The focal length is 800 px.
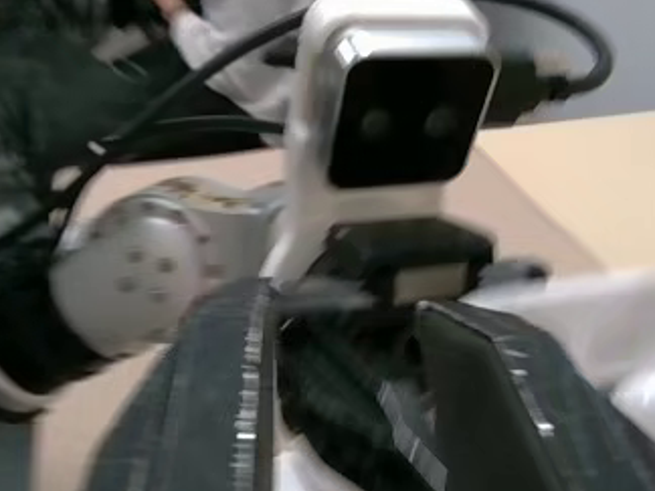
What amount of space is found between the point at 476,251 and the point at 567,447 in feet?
0.483

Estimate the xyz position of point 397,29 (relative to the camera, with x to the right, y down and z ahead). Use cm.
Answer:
(1.7, -5.2, 19.3)

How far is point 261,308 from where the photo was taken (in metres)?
0.084

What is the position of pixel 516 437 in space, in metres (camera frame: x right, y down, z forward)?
(0.016, 0.017, 0.070)

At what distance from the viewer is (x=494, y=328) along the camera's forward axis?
0.274ft

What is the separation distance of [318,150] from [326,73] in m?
0.021

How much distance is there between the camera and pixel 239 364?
72 millimetres

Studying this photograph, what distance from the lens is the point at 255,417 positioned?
2.58 inches

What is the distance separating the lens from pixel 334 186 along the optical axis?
0.210m

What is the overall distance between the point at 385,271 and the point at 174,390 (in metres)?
0.134

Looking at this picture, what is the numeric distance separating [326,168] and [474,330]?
126 mm

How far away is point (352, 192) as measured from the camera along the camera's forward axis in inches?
8.43

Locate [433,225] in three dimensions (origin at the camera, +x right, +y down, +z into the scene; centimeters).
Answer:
(2.9, -0.6, 22.0)

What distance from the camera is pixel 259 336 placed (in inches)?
3.03

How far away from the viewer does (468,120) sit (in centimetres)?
21.0

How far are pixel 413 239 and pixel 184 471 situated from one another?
15.4 cm

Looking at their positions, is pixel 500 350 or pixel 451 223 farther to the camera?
pixel 451 223

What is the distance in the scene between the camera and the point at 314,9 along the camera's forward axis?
199 mm

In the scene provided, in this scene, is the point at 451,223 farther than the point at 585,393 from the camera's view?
Yes
